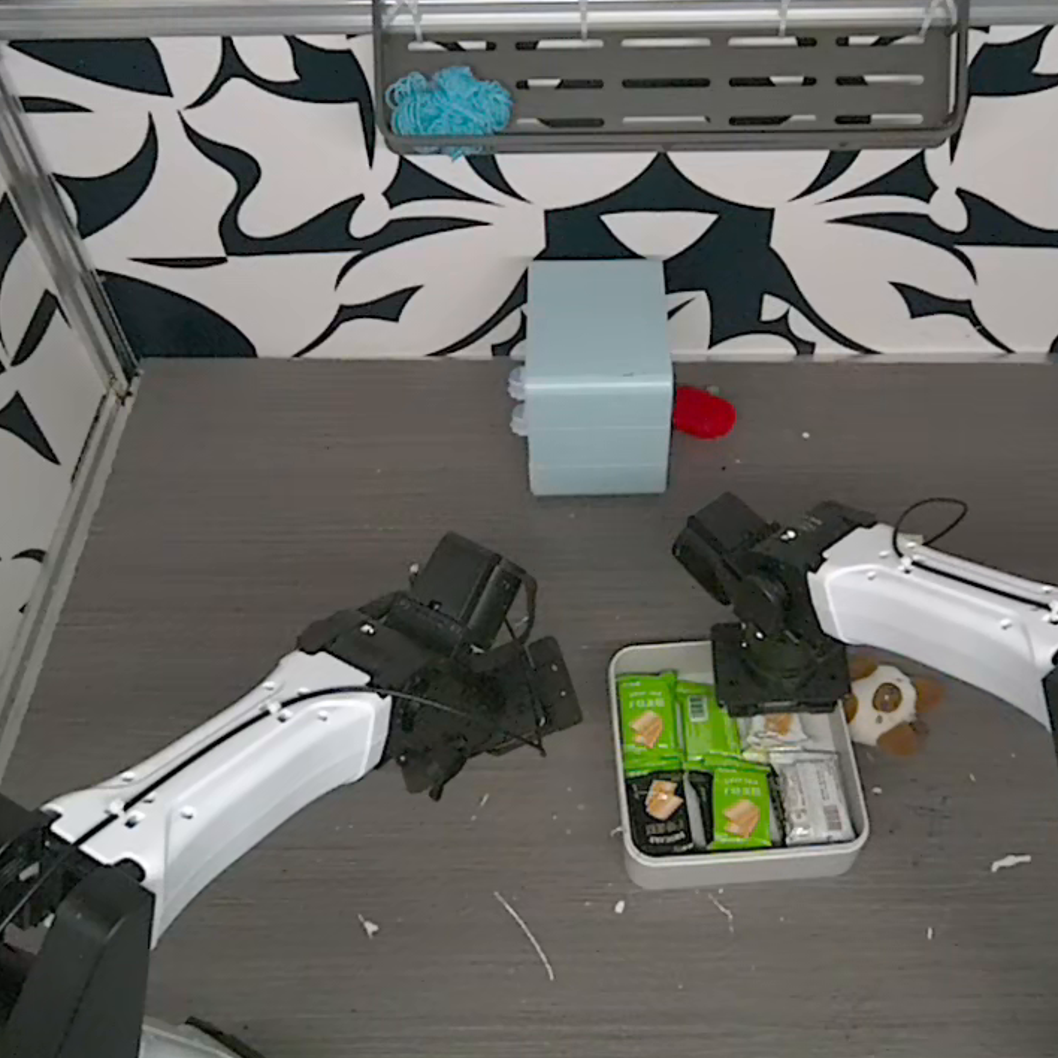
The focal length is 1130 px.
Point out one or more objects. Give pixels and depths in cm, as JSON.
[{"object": "white storage box", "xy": [629, 658], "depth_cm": 95.1}, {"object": "clear wrapped snack packet", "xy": [812, 786], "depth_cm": 89.0}, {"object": "blue crumpled cloth", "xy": [453, 100], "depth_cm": 92.1}, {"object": "red small object", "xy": [709, 417], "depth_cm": 117.0}, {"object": "black cookie packet", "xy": [671, 815], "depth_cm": 87.6}]
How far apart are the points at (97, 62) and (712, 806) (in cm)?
83.0
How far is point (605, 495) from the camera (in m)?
1.124
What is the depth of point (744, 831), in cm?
86.1
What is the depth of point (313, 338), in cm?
124.1
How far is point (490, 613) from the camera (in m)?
0.711
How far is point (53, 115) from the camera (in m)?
1.039
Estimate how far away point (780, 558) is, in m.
0.695
